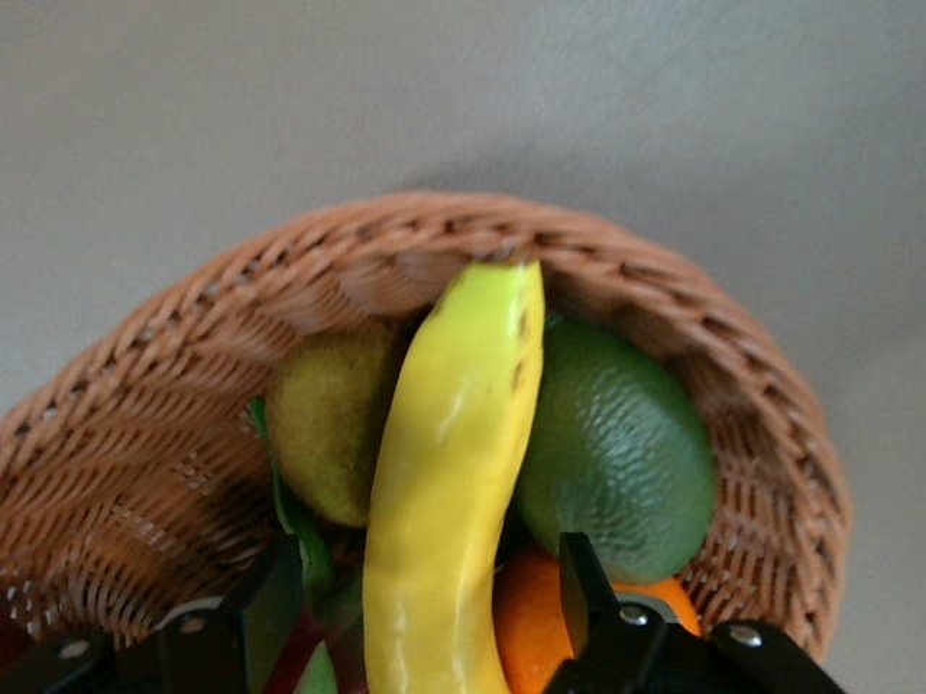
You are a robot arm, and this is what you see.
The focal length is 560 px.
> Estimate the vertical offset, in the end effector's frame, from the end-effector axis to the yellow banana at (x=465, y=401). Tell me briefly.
Approximately 5.1 centimetres up.
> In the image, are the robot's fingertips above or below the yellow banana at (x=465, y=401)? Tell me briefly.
The robot's fingertips appear below the yellow banana at (x=465, y=401) in the image.
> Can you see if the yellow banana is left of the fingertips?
No.
